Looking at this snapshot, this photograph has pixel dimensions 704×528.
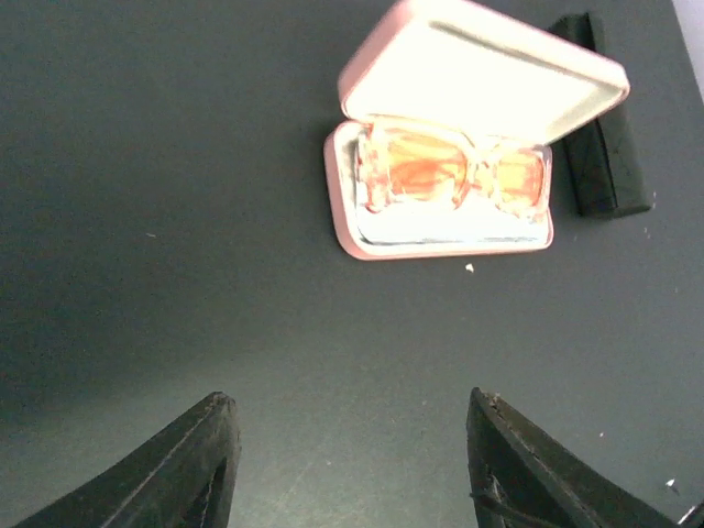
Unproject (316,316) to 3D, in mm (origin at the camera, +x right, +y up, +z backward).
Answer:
(-17, -23, -200)

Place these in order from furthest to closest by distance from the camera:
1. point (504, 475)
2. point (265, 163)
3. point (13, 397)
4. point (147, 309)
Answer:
1. point (265, 163)
2. point (147, 309)
3. point (13, 397)
4. point (504, 475)

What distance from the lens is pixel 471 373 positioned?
24.5cm

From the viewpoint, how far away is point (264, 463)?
175 mm

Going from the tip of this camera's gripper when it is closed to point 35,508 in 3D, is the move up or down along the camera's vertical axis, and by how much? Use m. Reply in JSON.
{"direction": "down", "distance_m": 0.043}

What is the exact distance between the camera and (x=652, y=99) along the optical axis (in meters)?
0.47

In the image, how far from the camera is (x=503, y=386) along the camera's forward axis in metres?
0.26

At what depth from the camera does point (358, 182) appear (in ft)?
0.71

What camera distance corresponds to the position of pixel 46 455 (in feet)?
0.46

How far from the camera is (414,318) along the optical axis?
23.0 cm

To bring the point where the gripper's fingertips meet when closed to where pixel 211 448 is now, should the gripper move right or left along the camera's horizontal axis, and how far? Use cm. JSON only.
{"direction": "left", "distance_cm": 2.6}

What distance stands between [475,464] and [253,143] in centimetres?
16.5

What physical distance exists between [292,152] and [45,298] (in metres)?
0.12

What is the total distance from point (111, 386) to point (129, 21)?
15.0cm

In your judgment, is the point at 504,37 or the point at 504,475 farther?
the point at 504,37

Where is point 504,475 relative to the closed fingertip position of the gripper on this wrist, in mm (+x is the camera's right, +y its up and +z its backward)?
(26, -3, 21)

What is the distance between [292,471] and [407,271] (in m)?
0.11

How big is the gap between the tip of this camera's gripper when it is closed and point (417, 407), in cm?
13.4

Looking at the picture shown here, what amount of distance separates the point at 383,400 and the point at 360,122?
139 millimetres

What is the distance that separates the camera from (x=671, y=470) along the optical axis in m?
0.34

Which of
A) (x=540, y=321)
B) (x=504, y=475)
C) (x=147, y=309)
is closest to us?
(x=504, y=475)

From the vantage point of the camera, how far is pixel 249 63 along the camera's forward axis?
0.21 m

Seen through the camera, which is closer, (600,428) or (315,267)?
(315,267)

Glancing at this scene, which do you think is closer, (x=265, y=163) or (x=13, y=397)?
(x=13, y=397)

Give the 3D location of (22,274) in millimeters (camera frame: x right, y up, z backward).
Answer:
(-112, -2, -145)

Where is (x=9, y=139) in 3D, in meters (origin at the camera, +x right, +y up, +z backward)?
(-0.121, 0.045, -0.151)

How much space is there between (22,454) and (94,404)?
0.076ft
